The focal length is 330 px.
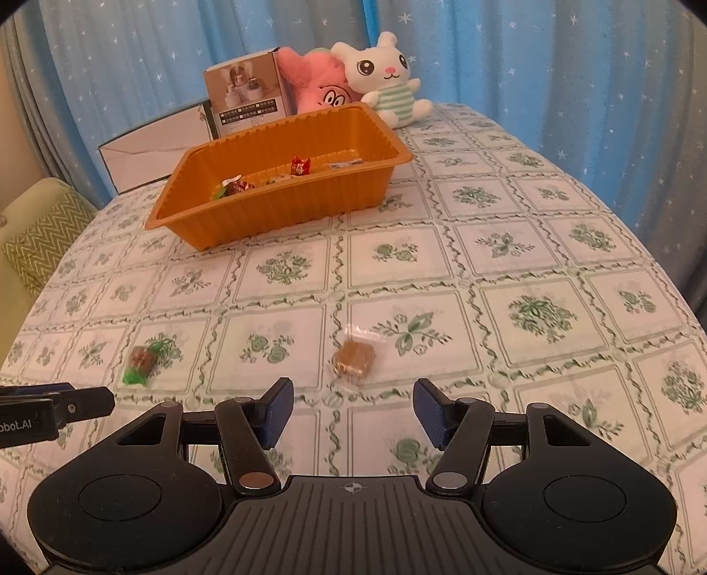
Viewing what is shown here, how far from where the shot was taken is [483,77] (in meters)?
0.61

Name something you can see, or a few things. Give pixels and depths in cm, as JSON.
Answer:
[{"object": "white bunny plush", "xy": [384, 79], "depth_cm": 45.3}, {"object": "orange tray", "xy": [283, 212], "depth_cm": 31.8}]

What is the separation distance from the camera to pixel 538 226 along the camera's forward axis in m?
0.28

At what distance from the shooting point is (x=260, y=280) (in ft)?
0.94

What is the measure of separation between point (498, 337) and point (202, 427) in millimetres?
190

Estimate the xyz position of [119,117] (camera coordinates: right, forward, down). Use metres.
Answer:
(-0.847, 0.834, -0.684)

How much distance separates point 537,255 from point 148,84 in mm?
1140

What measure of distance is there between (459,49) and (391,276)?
2.225 feet

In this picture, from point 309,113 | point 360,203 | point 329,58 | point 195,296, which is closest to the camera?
point 195,296

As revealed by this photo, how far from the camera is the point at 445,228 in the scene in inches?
11.84

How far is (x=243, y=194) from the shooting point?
0.28 m

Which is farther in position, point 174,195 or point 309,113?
point 309,113

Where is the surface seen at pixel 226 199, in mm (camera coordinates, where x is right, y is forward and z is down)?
(-115, 277, -97)

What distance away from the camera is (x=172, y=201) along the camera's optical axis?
12.87 inches

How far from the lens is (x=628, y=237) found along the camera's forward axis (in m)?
0.26

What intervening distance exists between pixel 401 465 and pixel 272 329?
5.38 inches

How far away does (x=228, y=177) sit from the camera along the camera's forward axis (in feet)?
1.44

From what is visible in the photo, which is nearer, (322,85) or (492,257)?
(492,257)
